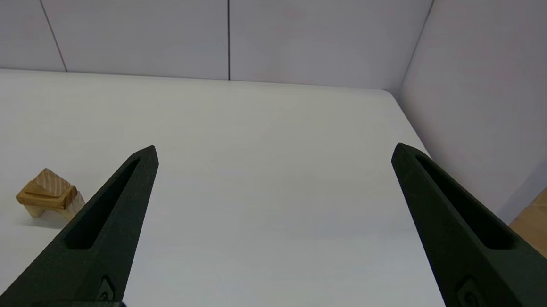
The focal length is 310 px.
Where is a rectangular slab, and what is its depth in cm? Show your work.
Pixel: (54, 197)
Endpoints: (16, 197), (74, 197)
Size in pixels = 74 - 16 = 58 px
Actual size ≈ 6.6 cm
Depth = focal length * actual size / size in pixels = 310 * 6.6 / 58 = 35.3 cm
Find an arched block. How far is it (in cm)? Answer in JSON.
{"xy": [39, 209], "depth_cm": 37.9}
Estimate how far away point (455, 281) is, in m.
0.08
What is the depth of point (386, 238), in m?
0.37
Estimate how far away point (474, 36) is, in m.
0.46
